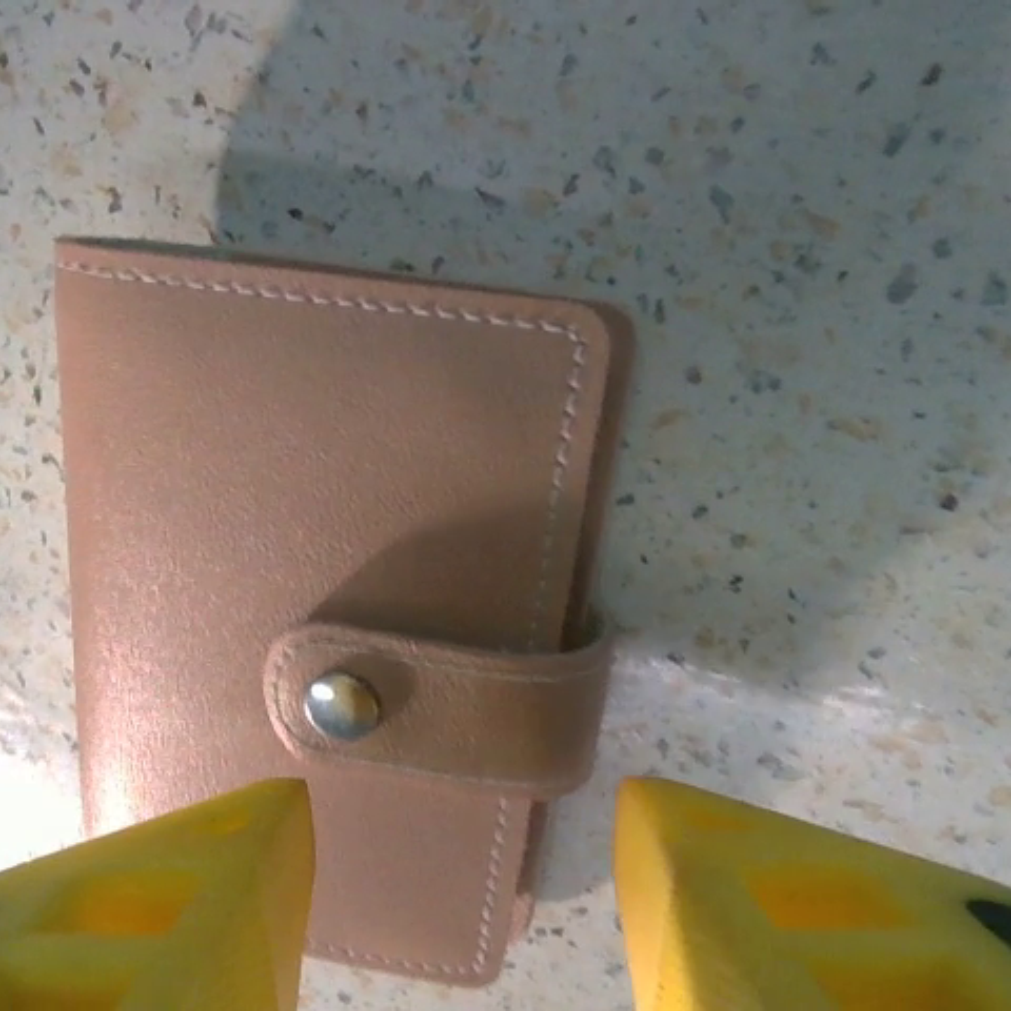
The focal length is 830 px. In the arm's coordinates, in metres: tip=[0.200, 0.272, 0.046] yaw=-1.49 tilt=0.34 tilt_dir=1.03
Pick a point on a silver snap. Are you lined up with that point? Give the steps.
Silver snap: at (342, 700)
Going straight down, the gripper lands at: (489, 759)
Gap right in the picture ~ -0.018 m
Gap up in the picture ~ 0.008 m
Picture right, in the arm's axes = (cos(yaw), sin(yaw)) = (cos(-1.49), sin(-1.49)) = (0.081, -0.997)
Picture up, in the arm's axes = (-sin(yaw), cos(yaw)) = (0.997, 0.081)
Move = gap right * picture right + gap up * picture up = -0.018 * (0.081, -0.997) + 0.008 * (0.997, 0.081) = (0.007, 0.019) m
Target = tip + move = (0.200, 0.272) + (0.007, 0.019) = (0.207, 0.291) m
Length of the move = sqrt(0.007**2 + 0.019**2) = 0.02025 m
Lined up (within 0.02 m)? 0.02025 >= 0.02, so no
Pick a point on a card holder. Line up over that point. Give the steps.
Card holder: at (342, 474)
Going straight down, the gripper lands at: (489, 759)
Gap right in the picture ~ -0.018 m
Gap up in the picture ~ 0.036 m
Picture right, in the arm's axes = (cos(yaw), sin(yaw)) = (cos(-1.49), sin(-1.49)) = (0.081, -0.997)
Picture up, in the arm's axes = (-sin(yaw), cos(yaw)) = (0.997, 0.081)
Move = gap right * picture right + gap up * picture up = -0.018 * (0.081, -0.997) + 0.036 * (0.997, 0.081) = (0.034, 0.021) m
Target = tip + move = (0.200, 0.272) + (0.034, 0.021) = (0.234, 0.293) m
Length of the move = sqrt(0.034**2 + 0.021**2) = 0.040 m
Lined up to begin with (within 0.02 m)? 0.040 >= 0.02, so no
